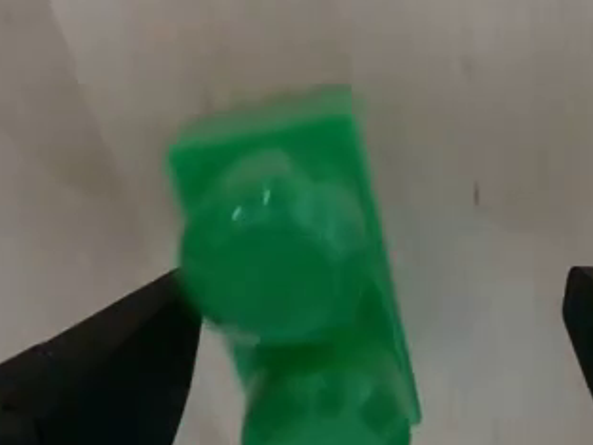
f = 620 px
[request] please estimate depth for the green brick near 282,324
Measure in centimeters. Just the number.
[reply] 8.8
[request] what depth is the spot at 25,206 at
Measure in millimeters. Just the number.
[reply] 124
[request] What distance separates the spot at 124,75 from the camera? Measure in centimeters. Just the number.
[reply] 11.2
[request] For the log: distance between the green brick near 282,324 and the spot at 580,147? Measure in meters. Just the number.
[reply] 0.067
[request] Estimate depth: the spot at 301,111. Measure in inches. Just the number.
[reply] 3.9
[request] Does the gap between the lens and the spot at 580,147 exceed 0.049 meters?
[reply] Yep
